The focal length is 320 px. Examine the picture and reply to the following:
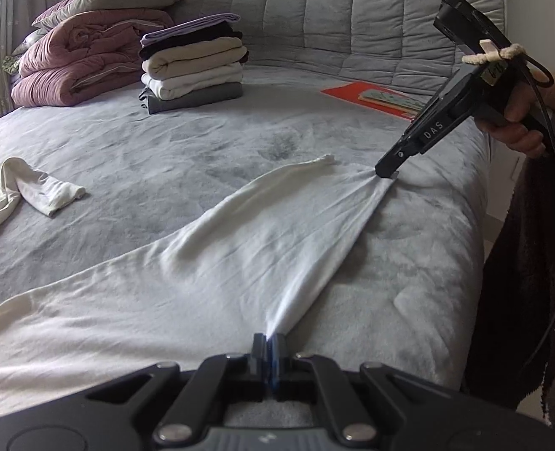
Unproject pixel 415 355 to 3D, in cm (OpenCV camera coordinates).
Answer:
(7.8, 7.0, 15.3)

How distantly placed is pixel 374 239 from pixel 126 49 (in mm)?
1078

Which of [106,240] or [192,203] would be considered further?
[192,203]

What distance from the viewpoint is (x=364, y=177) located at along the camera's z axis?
31.8 cm

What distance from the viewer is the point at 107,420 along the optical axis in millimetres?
53

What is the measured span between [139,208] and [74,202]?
89 mm

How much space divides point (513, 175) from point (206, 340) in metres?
1.051

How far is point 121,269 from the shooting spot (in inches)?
8.09

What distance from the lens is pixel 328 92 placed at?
0.650 meters

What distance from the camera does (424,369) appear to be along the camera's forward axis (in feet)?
0.479

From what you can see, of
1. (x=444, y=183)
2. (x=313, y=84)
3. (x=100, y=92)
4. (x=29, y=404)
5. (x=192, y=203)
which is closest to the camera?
(x=29, y=404)

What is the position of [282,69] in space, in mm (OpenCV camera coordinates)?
(16, -440, 811)

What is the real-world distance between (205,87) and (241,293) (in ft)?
1.692

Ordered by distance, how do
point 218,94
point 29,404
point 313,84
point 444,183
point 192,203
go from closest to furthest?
point 29,404, point 192,203, point 444,183, point 218,94, point 313,84

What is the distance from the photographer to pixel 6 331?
0.493ft

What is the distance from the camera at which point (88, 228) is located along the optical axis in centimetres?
24.8

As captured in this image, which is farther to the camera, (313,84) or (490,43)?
(313,84)

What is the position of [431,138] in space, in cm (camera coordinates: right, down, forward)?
(12.9, -7.6, 23.6)

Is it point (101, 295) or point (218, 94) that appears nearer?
point (101, 295)

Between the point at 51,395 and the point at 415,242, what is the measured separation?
27.4 cm

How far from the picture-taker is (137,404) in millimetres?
62

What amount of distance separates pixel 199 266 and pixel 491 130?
11.20 inches

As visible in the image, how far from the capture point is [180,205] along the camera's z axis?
271 millimetres
